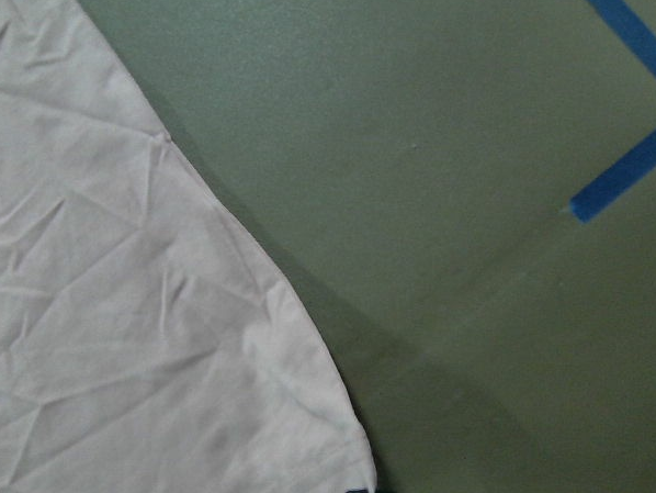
The camera is separated from pixel <99, 179> by 19 cm.
Seen from the camera, pixel <174, 201> lies at a depth of 19 cm.
Between pixel <99, 179> and pixel <174, 201>, the distance is 3 cm.
The segment joining pixel <574, 74> and pixel <111, 17> has a length of 18 cm.
In the real scene, pixel <177, 213> and pixel <520, 26> are separated by 15 cm, point to point.
